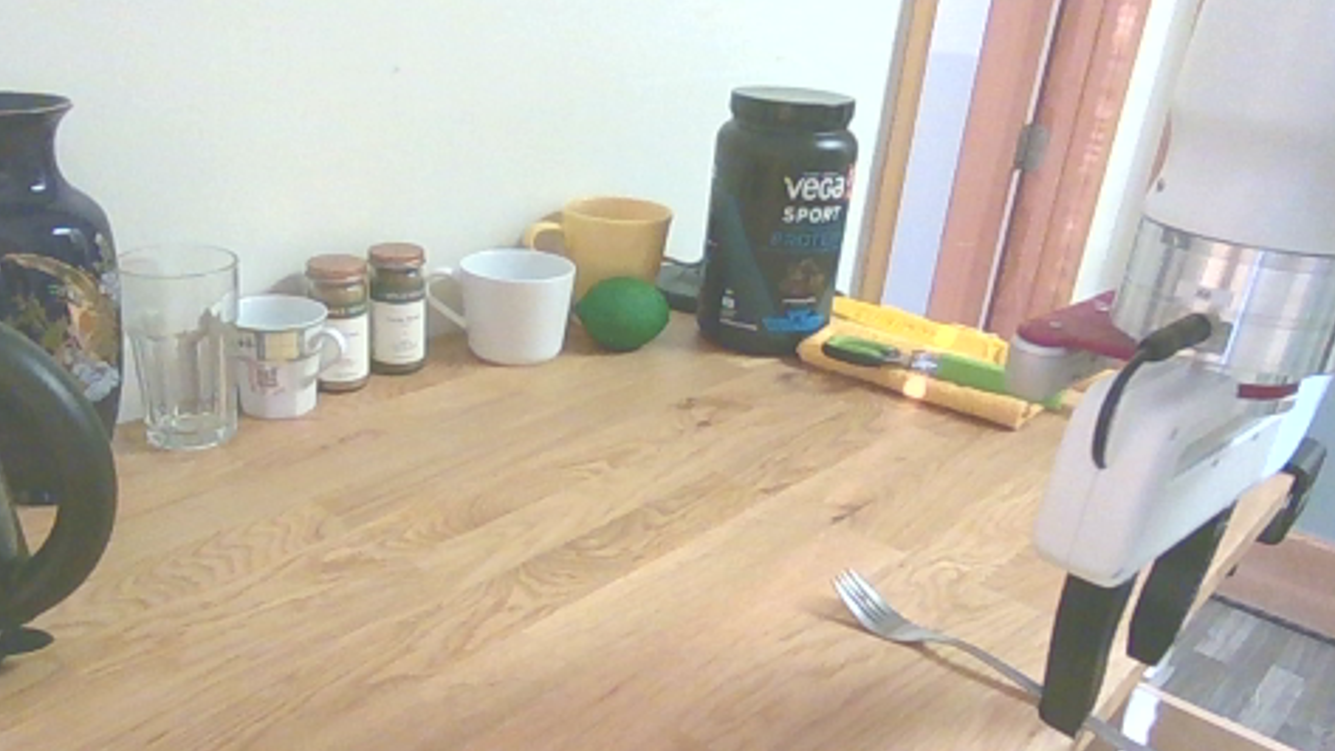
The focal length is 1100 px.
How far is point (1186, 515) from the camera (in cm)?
44.5
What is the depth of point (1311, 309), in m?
0.402
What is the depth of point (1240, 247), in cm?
40.4
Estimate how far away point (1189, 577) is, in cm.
52.6
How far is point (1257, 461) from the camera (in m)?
0.487
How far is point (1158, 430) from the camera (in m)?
0.393
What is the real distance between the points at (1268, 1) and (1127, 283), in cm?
11.3
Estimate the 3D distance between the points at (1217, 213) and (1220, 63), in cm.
5.3
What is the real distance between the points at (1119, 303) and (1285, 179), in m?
0.078
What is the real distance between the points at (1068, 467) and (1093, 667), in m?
0.113
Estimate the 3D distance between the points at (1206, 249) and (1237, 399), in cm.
6.4
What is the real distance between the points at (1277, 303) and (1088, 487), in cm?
9.4
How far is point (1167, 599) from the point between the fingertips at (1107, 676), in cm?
5.0
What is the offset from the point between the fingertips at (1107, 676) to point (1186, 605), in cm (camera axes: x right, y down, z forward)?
4.0, -3.3, 0.3
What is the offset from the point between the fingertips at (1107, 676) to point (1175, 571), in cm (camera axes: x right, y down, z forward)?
3.4, -4.9, 0.3
